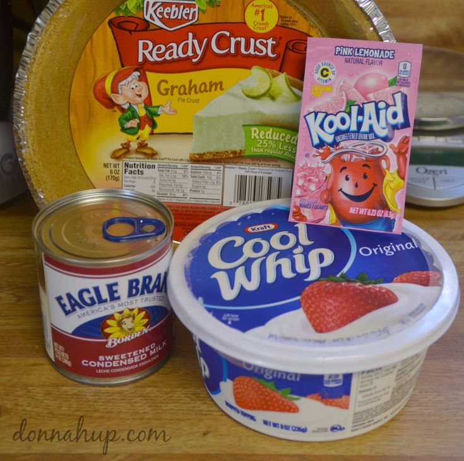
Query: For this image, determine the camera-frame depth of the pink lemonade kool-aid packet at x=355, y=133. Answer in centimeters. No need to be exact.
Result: 53 cm
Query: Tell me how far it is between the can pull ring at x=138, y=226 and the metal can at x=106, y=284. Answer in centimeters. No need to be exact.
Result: 4 cm
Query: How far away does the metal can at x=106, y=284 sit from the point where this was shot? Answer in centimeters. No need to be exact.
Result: 46 cm
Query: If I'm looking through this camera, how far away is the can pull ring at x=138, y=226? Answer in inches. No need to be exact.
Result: 19 in
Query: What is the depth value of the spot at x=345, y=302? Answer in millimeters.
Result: 465 mm
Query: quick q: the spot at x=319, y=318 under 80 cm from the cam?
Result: yes
